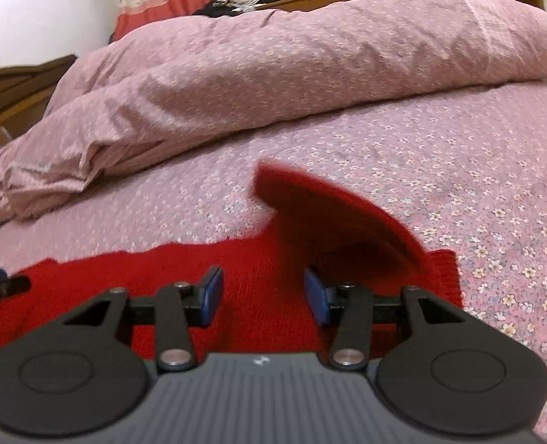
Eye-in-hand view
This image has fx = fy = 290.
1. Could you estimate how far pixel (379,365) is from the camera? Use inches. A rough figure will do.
2 inches from the camera.
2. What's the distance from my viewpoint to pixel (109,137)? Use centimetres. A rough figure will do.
It's roughly 43 centimetres from the lens.
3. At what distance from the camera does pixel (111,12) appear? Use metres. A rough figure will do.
Looks like 1.87 metres.
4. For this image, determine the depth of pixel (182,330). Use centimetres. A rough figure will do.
7 centimetres.
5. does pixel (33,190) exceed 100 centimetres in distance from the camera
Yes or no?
No
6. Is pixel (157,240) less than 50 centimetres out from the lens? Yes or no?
Yes
